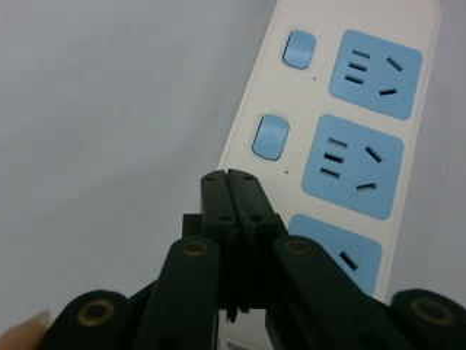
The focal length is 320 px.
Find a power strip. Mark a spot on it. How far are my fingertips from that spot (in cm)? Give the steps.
Where the fingertips would meet: pixel (227, 196), depth ≈ 11.4 cm
Power strip: pixel (324, 134), depth ≈ 12.3 cm
Forward = object depth − fingertip depth = 12.3 − 11.4 = 0.9 cm
Right of the fingertips ≈ 3.8 cm
Down from the fingertips ≈ -2.3 cm
Straight-line distance = √(forward² + right² + down²) = √(0.9² + 3.8² + (-2.3)²) = 4.5 cm
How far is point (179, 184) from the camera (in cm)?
15.0
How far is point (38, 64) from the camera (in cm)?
16.3
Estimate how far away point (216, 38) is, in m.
0.170
